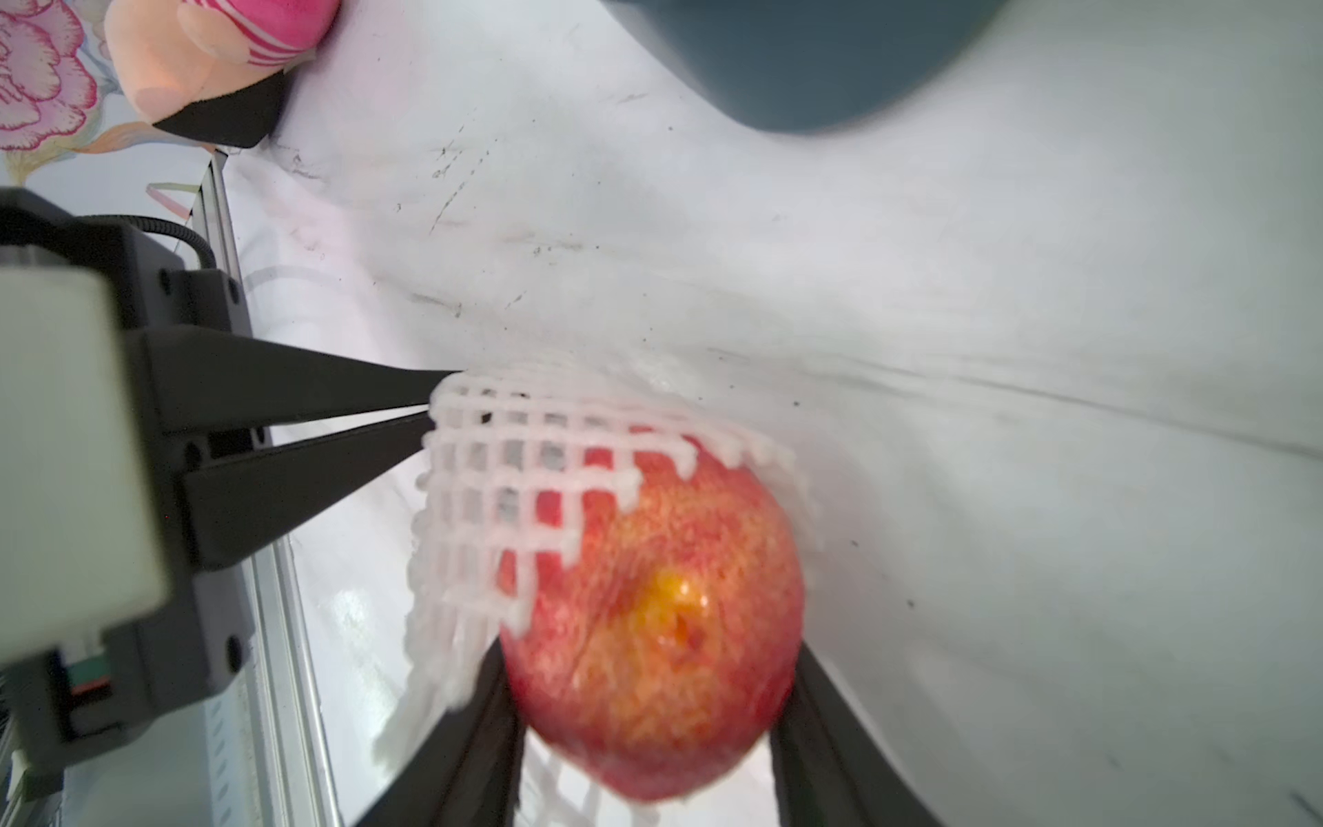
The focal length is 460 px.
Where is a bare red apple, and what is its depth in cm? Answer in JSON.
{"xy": [650, 667], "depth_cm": 6.5}
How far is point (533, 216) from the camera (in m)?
0.182
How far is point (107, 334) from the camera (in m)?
0.085
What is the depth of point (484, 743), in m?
0.071
